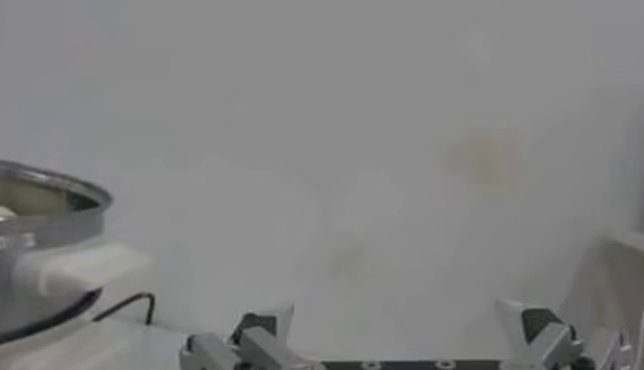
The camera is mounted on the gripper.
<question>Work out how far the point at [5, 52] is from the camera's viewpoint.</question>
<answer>Approximately 71.4 cm.</answer>
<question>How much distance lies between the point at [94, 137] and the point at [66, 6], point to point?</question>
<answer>Approximately 17.1 cm.</answer>
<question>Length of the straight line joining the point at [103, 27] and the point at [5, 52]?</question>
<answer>Approximately 13.1 cm.</answer>
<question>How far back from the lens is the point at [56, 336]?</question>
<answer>Approximately 33.7 cm.</answer>
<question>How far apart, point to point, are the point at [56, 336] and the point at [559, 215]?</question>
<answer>Approximately 60.9 cm.</answer>
